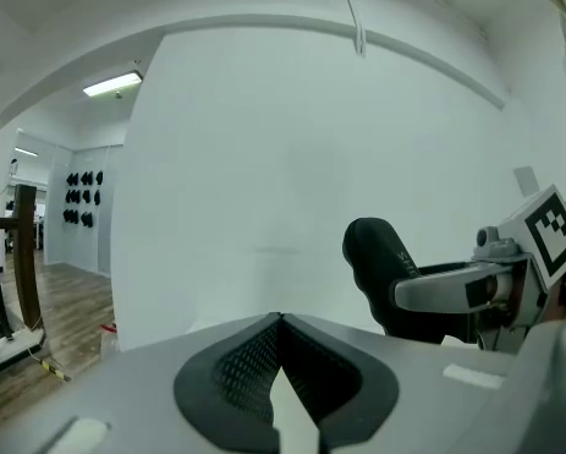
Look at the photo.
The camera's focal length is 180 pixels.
1. Tell which is farther away: the spot at (311,85) or the spot at (108,256). Reply in plain English.
The spot at (108,256) lies farther out.
2. Find the distance between the spot at (309,129) and the camera. Reply in plain English.
I'd estimate 0.632 m.
3. Distance of the spot at (229,204) from the lens? Reply in plain English.
Roughly 0.609 m from the viewpoint.
